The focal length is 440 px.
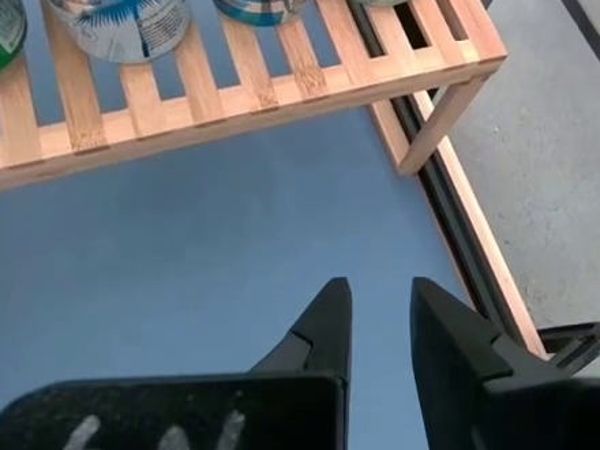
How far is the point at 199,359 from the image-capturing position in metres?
0.336

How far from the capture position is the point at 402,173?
40.0cm

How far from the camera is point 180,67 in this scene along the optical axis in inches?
8.63

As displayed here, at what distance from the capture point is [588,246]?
4.209ft

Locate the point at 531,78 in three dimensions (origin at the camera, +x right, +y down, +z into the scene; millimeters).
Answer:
(827, -526, 1487)

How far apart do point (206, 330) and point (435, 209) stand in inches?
8.71

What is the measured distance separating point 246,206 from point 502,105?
53.16 inches

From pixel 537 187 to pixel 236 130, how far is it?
137.2 cm

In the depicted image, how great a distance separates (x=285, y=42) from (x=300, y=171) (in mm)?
172

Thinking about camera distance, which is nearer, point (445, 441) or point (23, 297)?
point (445, 441)

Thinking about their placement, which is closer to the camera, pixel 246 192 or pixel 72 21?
pixel 72 21

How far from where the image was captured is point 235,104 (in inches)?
8.61

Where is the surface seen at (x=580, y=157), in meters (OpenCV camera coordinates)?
(0.947, -0.229, 1.389)

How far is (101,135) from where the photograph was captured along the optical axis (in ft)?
0.685

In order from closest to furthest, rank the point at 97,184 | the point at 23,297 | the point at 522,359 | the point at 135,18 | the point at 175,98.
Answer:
1. the point at 522,359
2. the point at 135,18
3. the point at 175,98
4. the point at 23,297
5. the point at 97,184

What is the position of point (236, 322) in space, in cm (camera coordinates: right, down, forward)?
(-4.8, 7.6, 34.8)

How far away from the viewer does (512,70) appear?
1.494 metres

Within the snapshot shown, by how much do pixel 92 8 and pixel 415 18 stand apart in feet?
0.543

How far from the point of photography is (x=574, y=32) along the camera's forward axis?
157.6 centimetres

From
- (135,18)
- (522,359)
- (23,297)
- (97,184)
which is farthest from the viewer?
(97,184)

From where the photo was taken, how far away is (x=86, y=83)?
21.6 cm

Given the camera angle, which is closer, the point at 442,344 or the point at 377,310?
the point at 442,344

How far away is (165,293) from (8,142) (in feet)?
0.568
